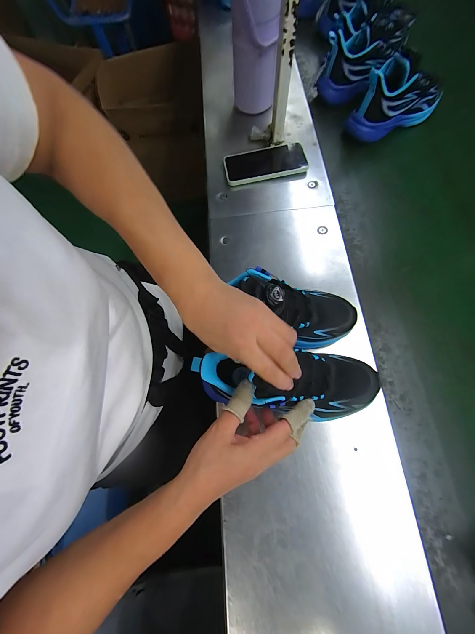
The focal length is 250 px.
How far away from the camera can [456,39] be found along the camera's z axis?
65.7 centimetres

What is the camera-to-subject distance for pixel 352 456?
0.333 meters

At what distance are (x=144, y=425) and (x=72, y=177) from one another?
29.5 cm

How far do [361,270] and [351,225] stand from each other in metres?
0.095

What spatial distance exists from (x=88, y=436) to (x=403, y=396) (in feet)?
1.332

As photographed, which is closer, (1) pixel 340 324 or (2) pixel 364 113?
(1) pixel 340 324

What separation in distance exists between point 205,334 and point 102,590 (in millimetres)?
226

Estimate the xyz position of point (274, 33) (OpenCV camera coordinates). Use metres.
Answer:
(0.065, -0.502, 0.445)

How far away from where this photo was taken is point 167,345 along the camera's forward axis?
368 millimetres

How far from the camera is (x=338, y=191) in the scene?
53.1cm

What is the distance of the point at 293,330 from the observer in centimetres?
24.1

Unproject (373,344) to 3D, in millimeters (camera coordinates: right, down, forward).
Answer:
(214, 44, 403)

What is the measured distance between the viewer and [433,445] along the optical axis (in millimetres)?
354

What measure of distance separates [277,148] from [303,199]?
0.130m

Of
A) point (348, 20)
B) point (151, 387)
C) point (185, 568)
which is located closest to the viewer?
point (151, 387)

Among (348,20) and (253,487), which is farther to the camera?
(348,20)

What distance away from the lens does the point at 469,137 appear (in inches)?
25.04

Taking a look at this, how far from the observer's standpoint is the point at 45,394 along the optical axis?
6.08 inches

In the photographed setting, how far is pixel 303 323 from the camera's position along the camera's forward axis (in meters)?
0.323

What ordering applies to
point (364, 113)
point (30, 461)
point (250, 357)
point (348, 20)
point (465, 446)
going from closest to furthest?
point (30, 461) < point (250, 357) < point (465, 446) < point (364, 113) < point (348, 20)

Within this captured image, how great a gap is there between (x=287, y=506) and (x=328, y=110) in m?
0.798

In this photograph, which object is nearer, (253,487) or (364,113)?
(253,487)

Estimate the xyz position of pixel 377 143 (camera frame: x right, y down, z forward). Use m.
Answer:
(0.303, -0.377, 0.553)
